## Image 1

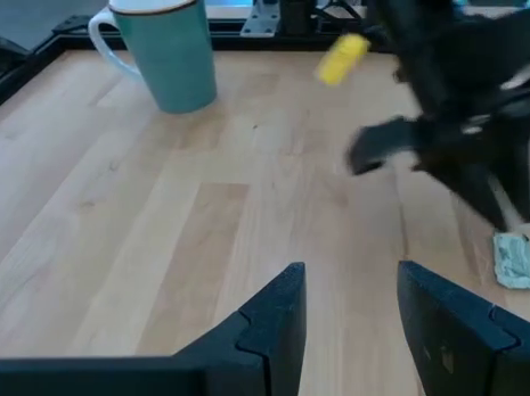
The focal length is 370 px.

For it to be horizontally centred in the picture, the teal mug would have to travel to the right.
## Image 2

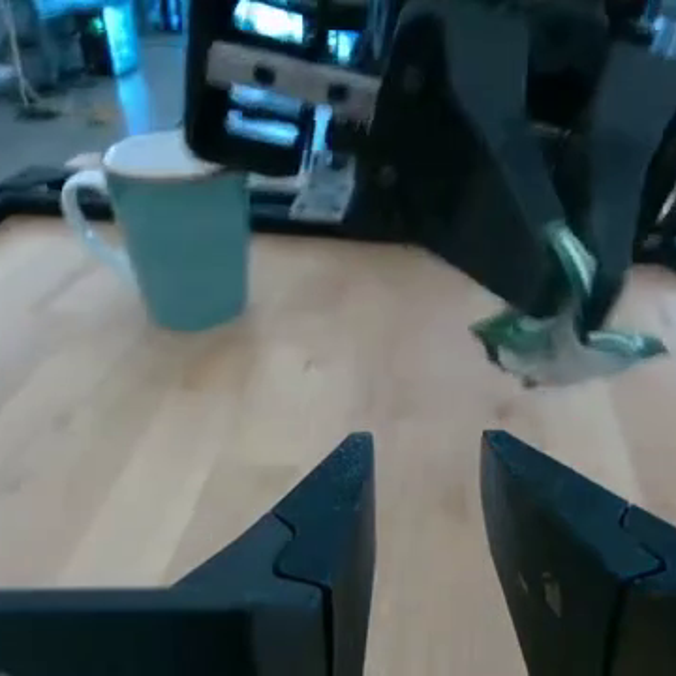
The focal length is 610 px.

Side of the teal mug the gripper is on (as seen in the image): right
